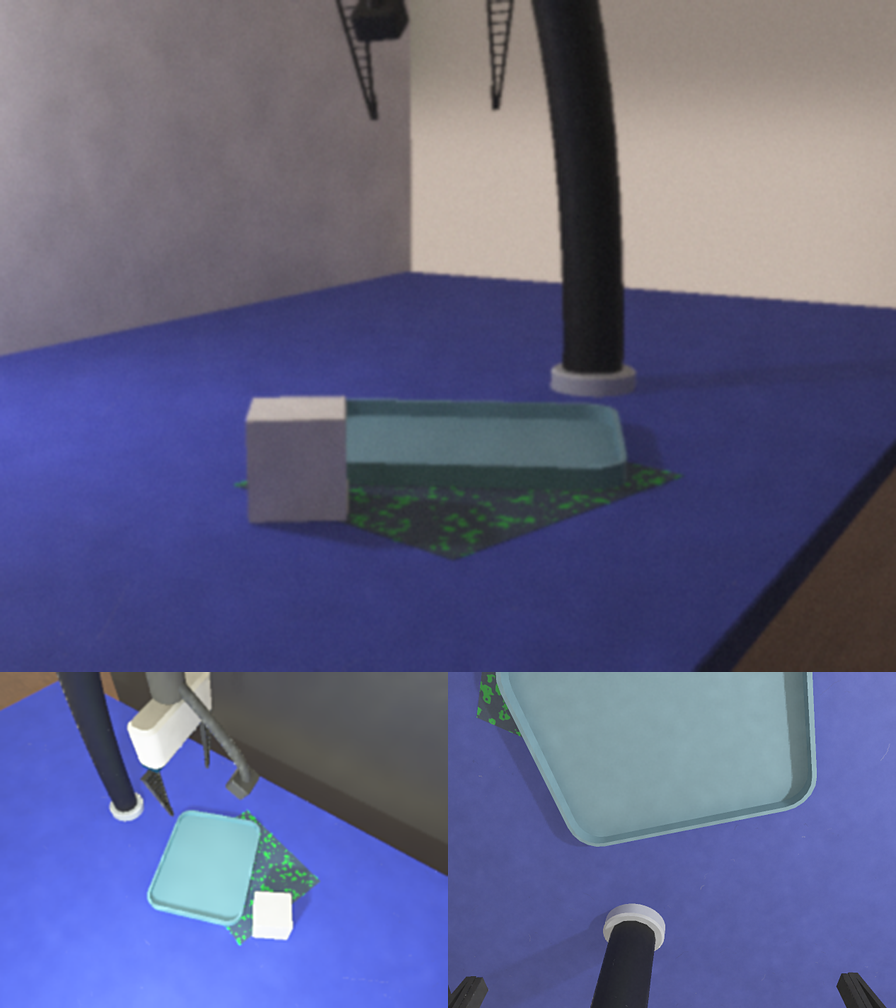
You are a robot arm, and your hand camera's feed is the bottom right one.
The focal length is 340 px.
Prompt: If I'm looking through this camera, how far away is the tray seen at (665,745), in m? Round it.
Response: Roughly 0.35 meters.

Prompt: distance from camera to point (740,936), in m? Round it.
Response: I'd estimate 0.50 meters.

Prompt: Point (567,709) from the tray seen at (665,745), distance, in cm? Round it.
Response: I'd say 10 centimeters.

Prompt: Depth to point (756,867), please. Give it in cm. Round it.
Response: Depth: 43 centimeters.

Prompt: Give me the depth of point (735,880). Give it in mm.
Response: Around 447 millimeters.

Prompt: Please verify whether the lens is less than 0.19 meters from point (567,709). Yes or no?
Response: no

